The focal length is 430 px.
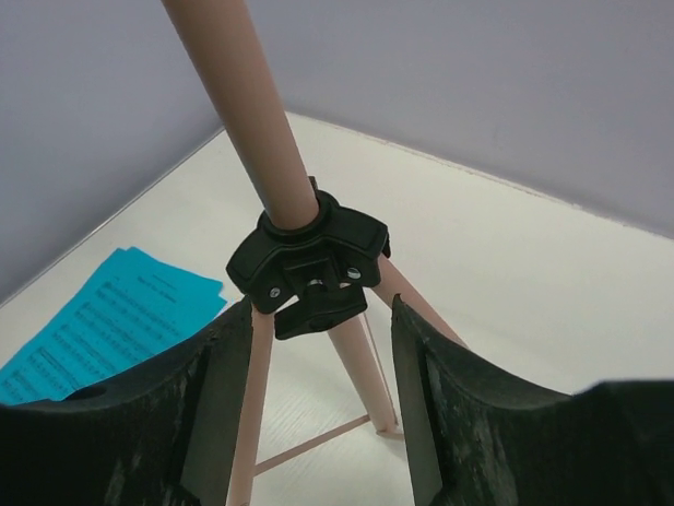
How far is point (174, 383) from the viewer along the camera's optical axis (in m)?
0.080

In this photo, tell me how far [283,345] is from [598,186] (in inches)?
15.08

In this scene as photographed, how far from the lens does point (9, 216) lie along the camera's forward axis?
24.45 inches

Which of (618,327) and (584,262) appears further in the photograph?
(584,262)

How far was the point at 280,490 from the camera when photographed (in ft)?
1.216

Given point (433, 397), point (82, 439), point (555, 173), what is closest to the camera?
point (82, 439)

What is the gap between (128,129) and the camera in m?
0.697

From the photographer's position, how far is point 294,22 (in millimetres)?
601

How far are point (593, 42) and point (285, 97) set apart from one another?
1.624 feet

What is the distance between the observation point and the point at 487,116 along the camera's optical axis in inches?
19.56

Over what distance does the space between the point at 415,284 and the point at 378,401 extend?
0.166 metres

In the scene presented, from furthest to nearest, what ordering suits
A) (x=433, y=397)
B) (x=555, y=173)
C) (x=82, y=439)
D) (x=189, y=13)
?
(x=555, y=173)
(x=189, y=13)
(x=433, y=397)
(x=82, y=439)

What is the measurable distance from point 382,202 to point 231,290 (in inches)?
8.75

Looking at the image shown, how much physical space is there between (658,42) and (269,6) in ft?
1.582

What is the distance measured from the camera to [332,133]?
0.684 meters

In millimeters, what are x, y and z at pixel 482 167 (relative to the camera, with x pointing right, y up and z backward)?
(189, 111, -554)

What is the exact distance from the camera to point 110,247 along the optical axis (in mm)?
631

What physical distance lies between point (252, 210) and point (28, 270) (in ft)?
1.246

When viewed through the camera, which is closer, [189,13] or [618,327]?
[189,13]

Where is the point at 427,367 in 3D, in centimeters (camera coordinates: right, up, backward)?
(1.9, -2.4, -8.8)

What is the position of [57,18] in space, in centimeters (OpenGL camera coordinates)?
(-37.6, 31.6, -57.3)

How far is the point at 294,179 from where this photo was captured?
0.172m

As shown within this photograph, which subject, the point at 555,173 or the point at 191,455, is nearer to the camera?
the point at 191,455
